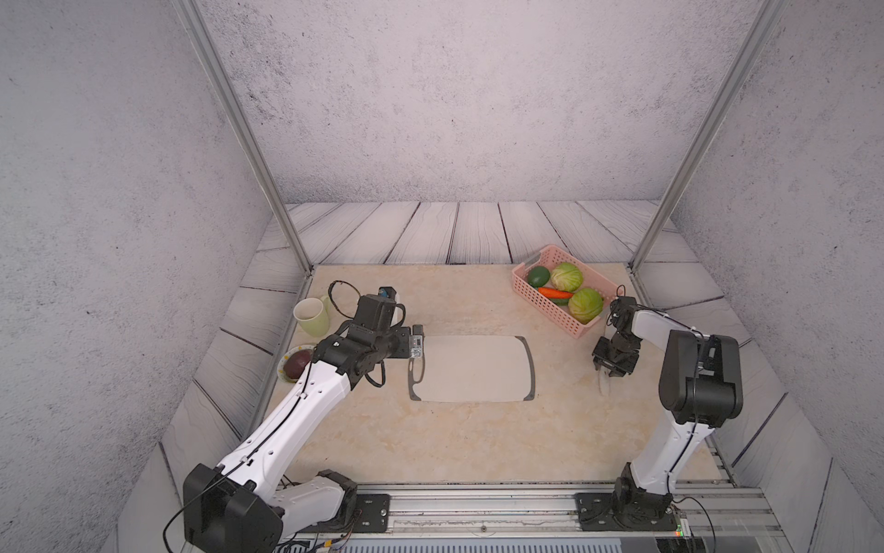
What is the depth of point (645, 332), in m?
0.681
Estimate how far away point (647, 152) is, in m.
0.962
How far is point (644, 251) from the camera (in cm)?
119.5
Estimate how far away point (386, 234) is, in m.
1.179
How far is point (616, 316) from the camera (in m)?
0.791
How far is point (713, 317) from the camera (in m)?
0.920
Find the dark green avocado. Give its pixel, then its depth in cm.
(538, 276), 115.0 cm
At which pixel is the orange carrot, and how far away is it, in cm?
(551, 293), 112.3 cm
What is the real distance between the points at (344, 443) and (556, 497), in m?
0.509
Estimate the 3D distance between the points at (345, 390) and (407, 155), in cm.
69.1
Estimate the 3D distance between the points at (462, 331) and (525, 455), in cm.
38.3
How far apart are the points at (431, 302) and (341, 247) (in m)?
0.382
